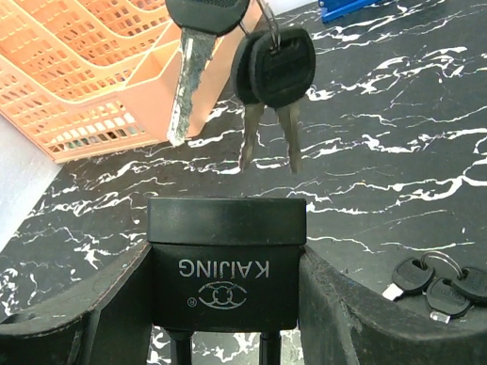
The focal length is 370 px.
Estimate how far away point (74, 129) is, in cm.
54.6
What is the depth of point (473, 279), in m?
0.203
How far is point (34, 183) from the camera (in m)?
0.594
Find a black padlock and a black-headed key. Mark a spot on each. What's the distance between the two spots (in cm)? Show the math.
Black padlock: at (228, 252), depth: about 12.3 cm
Black-headed key: at (282, 71), depth: about 13.1 cm
Difference in the image plane: about 6.6 cm
Depth difference = 13.1 - 12.3 = 0.8 cm
Distance = sqrt(difference in the image plane^2 + depth difference^2) = sqrt(6.6^2 + 0.8^2) = 6.6 cm
